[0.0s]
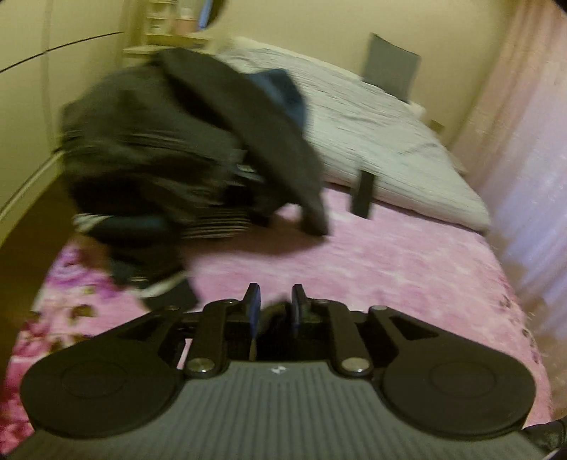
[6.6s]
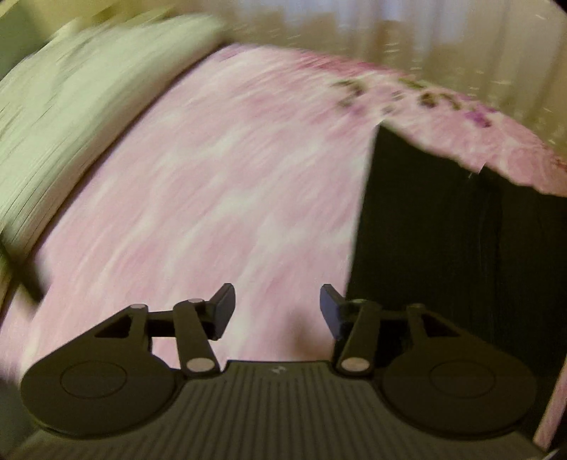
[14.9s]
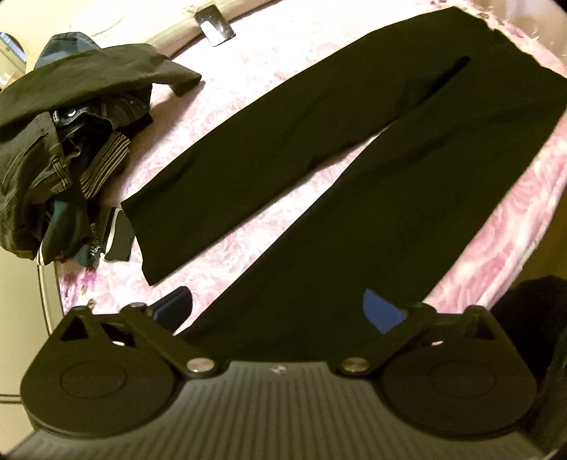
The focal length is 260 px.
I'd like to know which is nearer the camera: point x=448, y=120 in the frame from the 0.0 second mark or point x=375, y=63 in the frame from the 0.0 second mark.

Point x=375, y=63 in the frame from the 0.0 second mark.

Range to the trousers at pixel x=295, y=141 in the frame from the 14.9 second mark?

0.36 metres.

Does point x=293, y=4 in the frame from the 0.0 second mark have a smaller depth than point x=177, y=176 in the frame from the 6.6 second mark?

No.

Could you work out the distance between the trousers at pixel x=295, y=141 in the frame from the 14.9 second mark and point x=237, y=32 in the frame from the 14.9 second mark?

0.43 metres.

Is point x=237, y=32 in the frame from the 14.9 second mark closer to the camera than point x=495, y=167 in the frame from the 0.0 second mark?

Yes.

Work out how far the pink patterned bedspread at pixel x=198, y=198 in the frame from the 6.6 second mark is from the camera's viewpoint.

0.31 metres.

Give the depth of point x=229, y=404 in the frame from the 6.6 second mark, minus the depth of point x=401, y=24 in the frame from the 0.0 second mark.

-1.28 metres.

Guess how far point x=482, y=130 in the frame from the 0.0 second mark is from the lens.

1.55 metres.

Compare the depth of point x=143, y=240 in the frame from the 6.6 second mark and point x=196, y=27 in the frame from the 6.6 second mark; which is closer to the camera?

Point x=143, y=240 in the frame from the 6.6 second mark.

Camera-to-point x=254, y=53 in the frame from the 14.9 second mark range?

0.47 metres.

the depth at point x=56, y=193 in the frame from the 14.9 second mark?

0.34 metres.

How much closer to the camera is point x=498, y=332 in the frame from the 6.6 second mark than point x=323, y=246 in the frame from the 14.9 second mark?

0.12 metres.

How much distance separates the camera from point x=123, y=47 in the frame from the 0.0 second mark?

1.30 metres.

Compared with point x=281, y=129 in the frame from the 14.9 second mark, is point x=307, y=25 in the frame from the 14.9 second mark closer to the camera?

No.

